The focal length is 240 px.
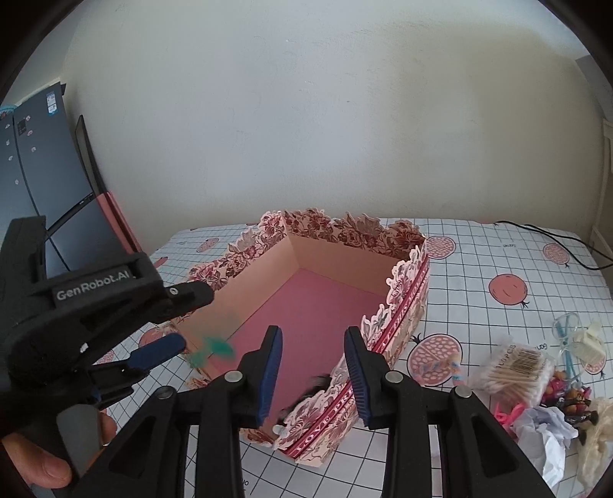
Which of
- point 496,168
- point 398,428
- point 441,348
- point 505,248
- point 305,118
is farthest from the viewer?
point 305,118

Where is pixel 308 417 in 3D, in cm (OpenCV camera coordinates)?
(-0.1, 8.9, 12.3)

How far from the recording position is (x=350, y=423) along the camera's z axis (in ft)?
0.590

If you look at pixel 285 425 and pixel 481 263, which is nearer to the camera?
pixel 285 425

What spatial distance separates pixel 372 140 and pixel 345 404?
1.568 ft

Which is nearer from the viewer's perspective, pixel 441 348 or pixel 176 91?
pixel 441 348

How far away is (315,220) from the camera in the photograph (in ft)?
1.040

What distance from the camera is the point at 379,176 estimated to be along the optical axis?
478 millimetres

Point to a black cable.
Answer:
(561,246)

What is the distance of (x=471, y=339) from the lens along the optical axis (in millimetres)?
224

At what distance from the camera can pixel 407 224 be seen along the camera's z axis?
0.224 meters

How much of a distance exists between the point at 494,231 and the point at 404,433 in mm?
465

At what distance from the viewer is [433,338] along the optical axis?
24.7cm

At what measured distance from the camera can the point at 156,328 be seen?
39.7 centimetres

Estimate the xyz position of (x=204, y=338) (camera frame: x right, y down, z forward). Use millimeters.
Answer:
(-150, 96, 300)

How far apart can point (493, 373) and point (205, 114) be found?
833 mm

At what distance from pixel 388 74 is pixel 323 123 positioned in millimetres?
185

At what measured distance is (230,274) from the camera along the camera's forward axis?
0.315 meters
